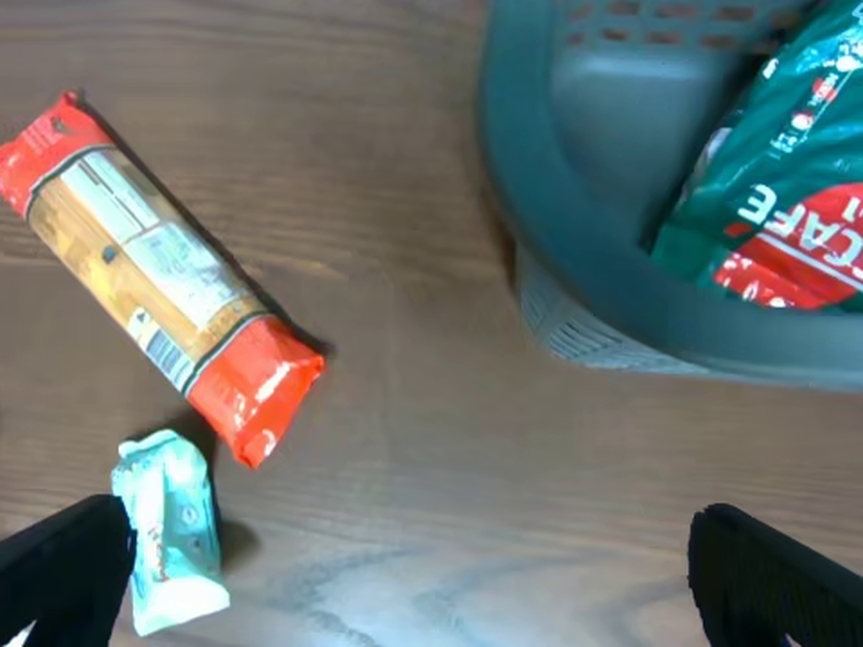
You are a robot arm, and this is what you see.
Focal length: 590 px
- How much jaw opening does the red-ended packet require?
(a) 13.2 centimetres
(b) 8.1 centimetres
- (b) 8.1 centimetres
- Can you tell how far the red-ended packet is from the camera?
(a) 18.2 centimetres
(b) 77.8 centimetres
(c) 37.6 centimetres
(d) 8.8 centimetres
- (c) 37.6 centimetres
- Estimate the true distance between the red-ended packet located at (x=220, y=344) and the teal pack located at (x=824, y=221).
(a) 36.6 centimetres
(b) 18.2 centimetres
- (a) 36.6 centimetres
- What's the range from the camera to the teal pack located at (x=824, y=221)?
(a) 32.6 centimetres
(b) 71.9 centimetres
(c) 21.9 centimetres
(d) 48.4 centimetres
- (a) 32.6 centimetres
